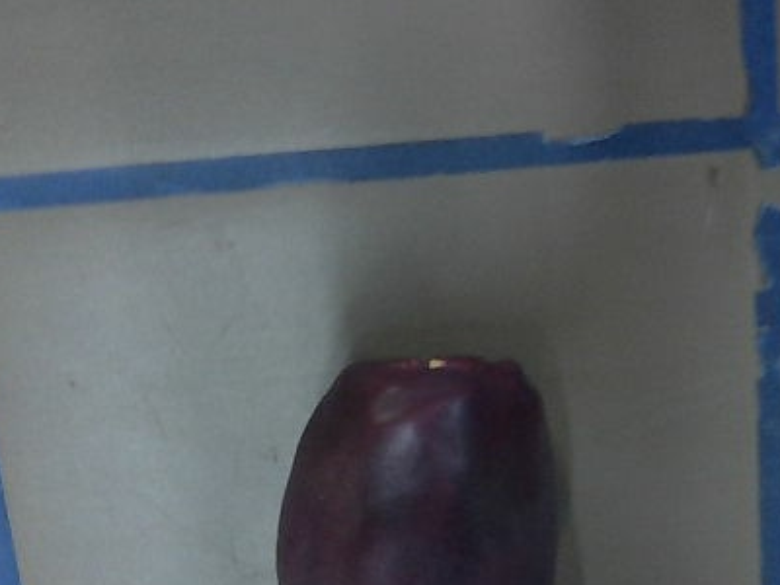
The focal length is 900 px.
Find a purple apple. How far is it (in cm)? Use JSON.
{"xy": [420, 504], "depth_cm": 21.8}
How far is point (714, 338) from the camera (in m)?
0.269
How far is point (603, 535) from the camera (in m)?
0.282
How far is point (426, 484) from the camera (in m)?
0.218
